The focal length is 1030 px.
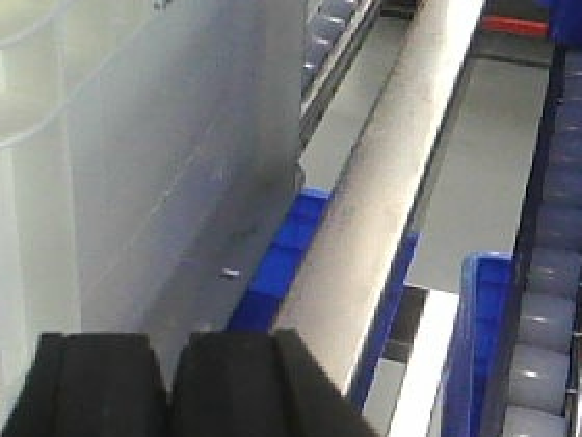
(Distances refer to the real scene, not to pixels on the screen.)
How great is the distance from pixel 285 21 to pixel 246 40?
57 mm

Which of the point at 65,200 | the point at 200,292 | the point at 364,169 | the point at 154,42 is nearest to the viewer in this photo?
the point at 65,200

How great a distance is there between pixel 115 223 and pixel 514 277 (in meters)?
0.24

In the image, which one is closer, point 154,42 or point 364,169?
point 154,42

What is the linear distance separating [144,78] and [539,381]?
0.23 metres

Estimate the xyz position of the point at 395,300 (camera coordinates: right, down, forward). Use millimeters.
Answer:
(45, 35, 458)

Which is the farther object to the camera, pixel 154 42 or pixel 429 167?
pixel 429 167

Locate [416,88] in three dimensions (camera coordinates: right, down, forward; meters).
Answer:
(0.069, -0.073, 0.579)

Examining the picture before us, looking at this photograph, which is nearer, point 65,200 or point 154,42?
point 65,200

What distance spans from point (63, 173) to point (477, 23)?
45.3cm

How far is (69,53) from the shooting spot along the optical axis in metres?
0.25

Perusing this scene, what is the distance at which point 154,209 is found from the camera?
1.146 feet

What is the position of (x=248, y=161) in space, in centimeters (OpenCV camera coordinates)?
(-1.9, -2.5, 45.2)

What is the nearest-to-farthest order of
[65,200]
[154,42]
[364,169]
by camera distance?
[65,200], [154,42], [364,169]

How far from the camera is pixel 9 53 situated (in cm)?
22.4

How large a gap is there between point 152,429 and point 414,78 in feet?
1.67

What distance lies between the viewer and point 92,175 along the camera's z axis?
28.6cm

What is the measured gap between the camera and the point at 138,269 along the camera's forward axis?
0.35 meters

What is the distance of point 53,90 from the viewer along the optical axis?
24.2 cm

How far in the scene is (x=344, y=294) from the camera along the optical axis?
1.388 feet

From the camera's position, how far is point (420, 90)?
57.7cm

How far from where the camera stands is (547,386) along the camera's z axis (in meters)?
0.45
